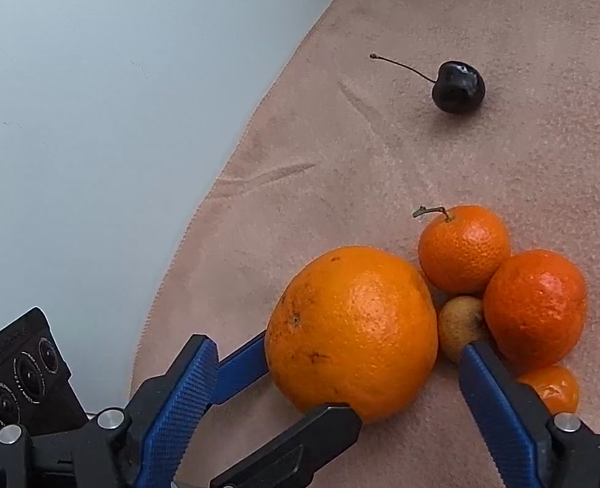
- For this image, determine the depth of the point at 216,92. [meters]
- About 0.27 meters.
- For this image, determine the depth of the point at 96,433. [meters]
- About 0.07 meters.
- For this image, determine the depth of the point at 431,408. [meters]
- About 0.14 meters.
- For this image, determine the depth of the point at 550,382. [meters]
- About 0.10 meters.
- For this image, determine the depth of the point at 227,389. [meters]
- About 0.19 meters.
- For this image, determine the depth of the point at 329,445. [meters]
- About 0.11 meters.
